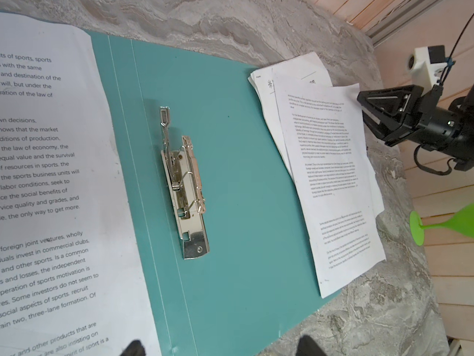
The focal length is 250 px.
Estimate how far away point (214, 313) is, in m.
0.239
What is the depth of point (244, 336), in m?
0.252
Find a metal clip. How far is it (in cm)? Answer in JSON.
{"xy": [180, 160], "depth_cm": 23.9}
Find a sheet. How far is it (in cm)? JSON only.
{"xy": [324, 140], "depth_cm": 40.3}
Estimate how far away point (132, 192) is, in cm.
21.7
